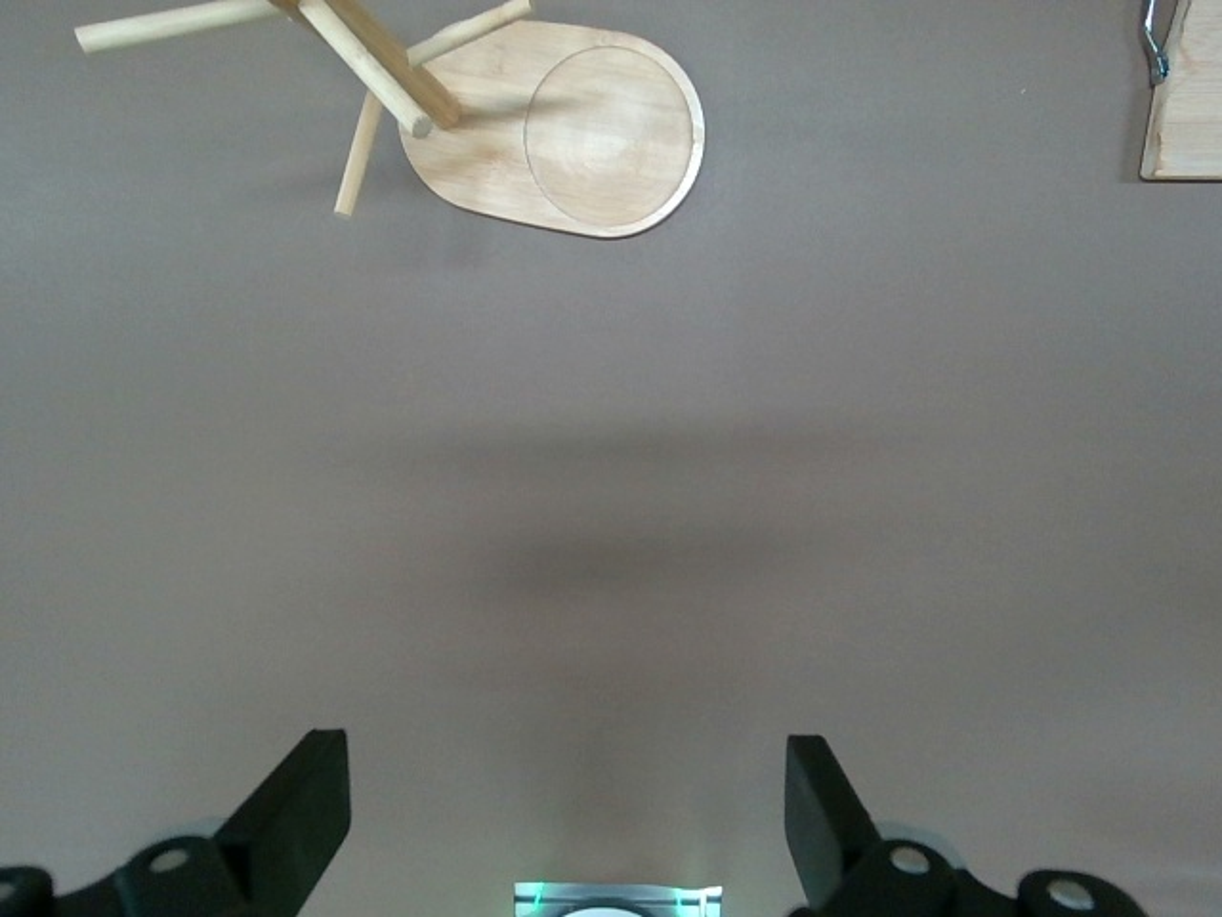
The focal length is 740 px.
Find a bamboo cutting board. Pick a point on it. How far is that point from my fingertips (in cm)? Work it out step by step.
Where the fingertips would meet: pixel (570, 746), depth ≈ 16.4 cm
Bamboo cutting board: pixel (579, 134), depth ≈ 52.1 cm
Forward = object depth - fingertip depth = 52.1 - 16.4 = 35.7 cm
Right of the fingertips ≈ -1.6 cm
Down from the fingertips ≈ -29.7 cm
Distance = √(forward² + right² + down²) = √(35.7² + (-1.6)² + (-29.7)²) = 46.5 cm
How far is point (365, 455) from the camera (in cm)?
58.9
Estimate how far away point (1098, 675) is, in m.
0.624
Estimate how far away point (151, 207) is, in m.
0.545
